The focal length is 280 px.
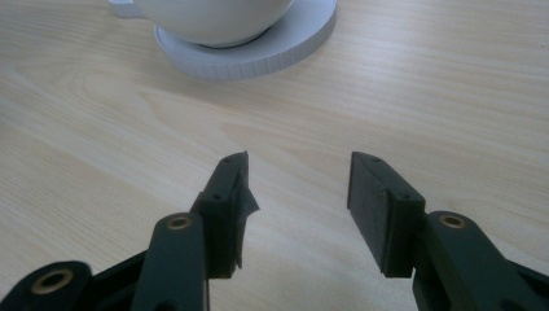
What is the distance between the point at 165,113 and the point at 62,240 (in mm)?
103

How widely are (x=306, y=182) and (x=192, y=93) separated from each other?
11.8 centimetres

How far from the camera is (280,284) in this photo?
5.21 inches

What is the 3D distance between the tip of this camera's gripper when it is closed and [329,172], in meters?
0.06

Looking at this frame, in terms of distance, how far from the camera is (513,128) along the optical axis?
0.533ft

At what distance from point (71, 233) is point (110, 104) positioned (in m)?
0.11

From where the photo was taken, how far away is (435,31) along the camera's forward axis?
0.724 ft

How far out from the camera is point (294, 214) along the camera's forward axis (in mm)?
152

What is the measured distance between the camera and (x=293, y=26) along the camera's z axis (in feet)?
0.74

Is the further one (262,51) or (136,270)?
(262,51)

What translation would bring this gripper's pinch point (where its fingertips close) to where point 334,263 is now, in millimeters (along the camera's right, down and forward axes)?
(20, 45, 22)

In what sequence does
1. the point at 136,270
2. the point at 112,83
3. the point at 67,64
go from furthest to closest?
the point at 67,64 → the point at 112,83 → the point at 136,270

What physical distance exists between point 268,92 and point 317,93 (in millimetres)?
36

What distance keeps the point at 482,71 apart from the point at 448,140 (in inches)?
2.69

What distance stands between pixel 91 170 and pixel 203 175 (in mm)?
82

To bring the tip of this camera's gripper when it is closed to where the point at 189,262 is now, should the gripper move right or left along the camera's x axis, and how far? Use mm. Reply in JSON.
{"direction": "left", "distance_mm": 26}

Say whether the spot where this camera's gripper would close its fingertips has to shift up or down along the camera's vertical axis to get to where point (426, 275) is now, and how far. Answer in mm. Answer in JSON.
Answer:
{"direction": "down", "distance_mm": 22}

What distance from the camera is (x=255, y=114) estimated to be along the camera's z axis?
197 millimetres

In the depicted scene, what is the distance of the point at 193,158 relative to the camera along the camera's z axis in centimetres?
18.2

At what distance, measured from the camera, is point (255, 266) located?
13.9 centimetres

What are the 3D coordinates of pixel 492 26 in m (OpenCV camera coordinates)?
(0.168, -0.099, 0.215)

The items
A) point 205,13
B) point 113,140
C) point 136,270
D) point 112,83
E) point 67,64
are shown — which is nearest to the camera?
point 136,270

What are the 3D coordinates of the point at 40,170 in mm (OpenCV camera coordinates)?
(-163, 11, 196)

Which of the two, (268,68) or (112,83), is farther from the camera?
(112,83)

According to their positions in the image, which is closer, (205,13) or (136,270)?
(136,270)

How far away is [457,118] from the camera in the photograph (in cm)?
17.2

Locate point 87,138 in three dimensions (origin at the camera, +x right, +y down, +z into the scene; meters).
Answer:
(-0.138, -0.013, 0.207)
